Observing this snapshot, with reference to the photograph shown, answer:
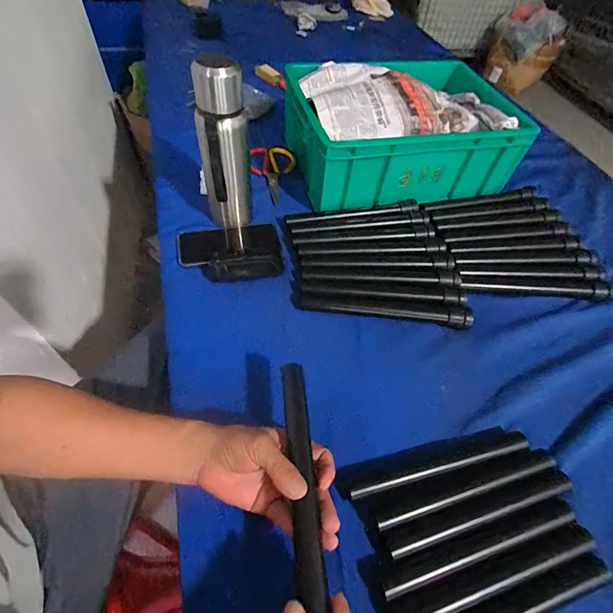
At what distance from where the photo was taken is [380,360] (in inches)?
18.96

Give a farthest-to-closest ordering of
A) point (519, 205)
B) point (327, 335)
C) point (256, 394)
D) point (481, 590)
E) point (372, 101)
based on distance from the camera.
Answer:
point (519, 205)
point (372, 101)
point (327, 335)
point (256, 394)
point (481, 590)

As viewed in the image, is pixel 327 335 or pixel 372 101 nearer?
pixel 327 335

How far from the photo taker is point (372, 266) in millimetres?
564

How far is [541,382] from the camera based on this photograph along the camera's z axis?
47.6cm

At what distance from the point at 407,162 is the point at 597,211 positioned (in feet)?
1.474

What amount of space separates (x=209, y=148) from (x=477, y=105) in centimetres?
51.3

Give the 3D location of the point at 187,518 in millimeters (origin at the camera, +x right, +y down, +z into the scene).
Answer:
(-121, 215, 358)

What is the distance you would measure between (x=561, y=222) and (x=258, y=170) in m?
0.578

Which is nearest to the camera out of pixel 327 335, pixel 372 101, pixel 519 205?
pixel 327 335

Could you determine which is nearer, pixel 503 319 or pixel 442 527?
pixel 442 527

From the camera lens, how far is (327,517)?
31.3cm

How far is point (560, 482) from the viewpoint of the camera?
0.386m

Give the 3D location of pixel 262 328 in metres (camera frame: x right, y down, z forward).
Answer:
(-0.062, 0.031, 0.498)

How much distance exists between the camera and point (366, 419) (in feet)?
1.427

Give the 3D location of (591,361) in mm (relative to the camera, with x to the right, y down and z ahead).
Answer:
(403, 77, 498)

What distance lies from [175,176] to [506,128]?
0.601 metres

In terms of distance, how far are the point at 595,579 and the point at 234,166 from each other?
628mm

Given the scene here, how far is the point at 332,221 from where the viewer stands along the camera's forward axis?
618 mm

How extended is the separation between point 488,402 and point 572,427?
0.106 m

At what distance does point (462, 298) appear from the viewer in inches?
20.63

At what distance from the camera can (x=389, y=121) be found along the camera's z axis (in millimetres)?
596

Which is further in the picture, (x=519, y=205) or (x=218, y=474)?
(x=519, y=205)
